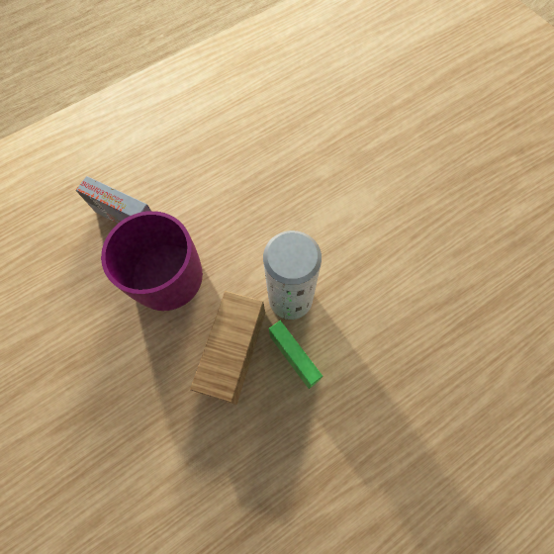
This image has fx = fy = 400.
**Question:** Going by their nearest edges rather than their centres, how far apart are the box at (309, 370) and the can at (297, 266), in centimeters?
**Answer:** Around 1.3 cm.

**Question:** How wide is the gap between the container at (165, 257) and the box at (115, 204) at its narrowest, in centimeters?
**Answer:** Around 0.9 cm.

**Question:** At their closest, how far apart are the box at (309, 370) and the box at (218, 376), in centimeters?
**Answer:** Around 1.4 cm.

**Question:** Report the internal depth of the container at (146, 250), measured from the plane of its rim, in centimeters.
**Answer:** Around 7.3 cm.

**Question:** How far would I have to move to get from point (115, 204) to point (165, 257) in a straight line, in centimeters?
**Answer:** Around 8.5 cm.

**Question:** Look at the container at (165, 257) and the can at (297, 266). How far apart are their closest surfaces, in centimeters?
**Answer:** Around 8.2 cm.

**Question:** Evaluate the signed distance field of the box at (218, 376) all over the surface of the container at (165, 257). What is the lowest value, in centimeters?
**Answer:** Around 4.0 cm.

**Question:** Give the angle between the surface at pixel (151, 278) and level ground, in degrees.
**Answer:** Around 0°.

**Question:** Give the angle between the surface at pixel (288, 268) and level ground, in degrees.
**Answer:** Around 0°.

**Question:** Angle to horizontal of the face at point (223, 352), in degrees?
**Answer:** Around 0°.

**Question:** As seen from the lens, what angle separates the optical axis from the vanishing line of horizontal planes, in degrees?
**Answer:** Around 70°.

